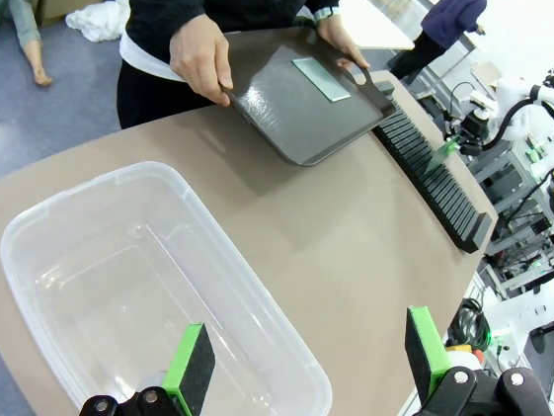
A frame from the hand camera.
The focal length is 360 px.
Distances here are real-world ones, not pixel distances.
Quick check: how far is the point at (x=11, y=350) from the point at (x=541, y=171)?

Looks like 363.0 cm.

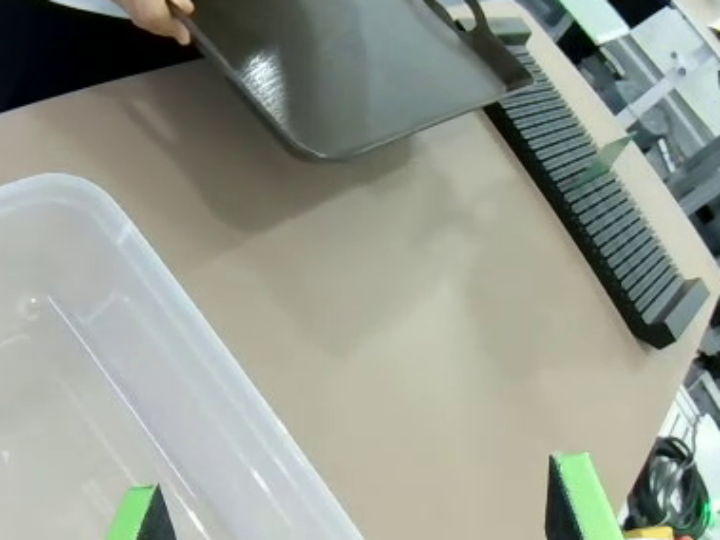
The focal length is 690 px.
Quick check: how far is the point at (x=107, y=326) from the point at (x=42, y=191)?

Looks like 11.9 cm.

